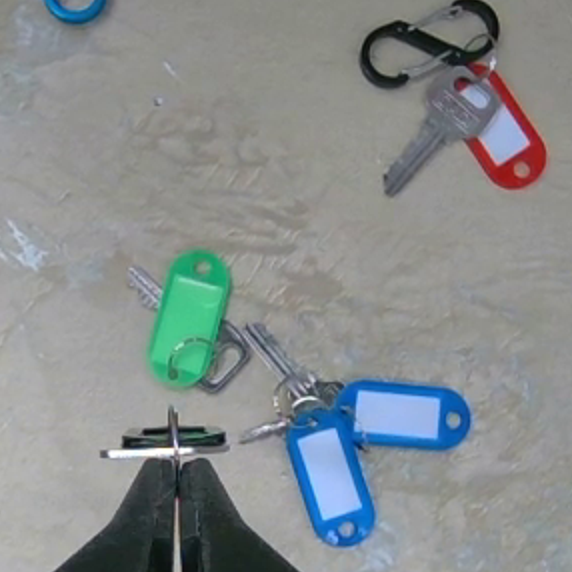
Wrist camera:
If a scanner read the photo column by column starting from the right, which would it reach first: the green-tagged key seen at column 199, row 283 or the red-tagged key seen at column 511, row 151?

the red-tagged key

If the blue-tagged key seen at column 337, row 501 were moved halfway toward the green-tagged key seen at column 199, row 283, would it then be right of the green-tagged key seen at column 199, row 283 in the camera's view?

yes

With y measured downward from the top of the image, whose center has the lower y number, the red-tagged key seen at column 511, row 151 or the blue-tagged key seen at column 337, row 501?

the red-tagged key

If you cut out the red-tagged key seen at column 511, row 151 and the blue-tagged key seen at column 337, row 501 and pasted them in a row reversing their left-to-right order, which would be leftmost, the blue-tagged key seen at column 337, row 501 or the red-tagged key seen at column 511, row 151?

the red-tagged key

